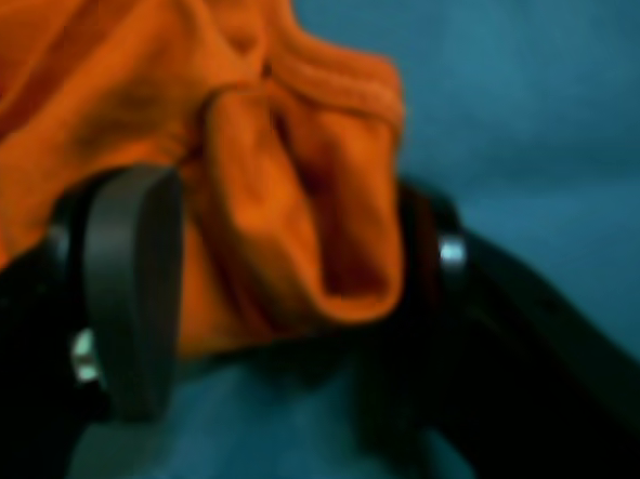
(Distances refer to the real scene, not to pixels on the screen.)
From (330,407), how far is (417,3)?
87mm

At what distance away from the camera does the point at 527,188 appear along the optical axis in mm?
116

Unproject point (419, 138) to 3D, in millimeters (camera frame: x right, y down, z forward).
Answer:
(20, -21, 124)

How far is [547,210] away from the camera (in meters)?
0.114

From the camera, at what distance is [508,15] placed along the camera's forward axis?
120 millimetres

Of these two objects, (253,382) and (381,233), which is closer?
(381,233)

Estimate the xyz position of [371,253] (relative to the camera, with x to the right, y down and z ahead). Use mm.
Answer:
(8, 2, 94)

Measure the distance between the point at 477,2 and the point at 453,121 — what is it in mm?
25

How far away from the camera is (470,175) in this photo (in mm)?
120

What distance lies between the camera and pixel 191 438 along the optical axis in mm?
136

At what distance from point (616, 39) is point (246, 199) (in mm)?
74

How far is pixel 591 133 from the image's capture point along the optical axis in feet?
0.371

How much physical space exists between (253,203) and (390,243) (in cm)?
2.3

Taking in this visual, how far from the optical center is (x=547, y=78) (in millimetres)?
117

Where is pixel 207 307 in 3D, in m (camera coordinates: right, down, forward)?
(-0.021, 0.013, 0.108)

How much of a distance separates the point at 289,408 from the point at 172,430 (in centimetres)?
3.1

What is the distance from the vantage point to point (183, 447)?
0.449 feet

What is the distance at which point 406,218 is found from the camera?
0.095m

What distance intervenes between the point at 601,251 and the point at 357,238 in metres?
0.047

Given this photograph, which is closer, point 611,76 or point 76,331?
point 76,331
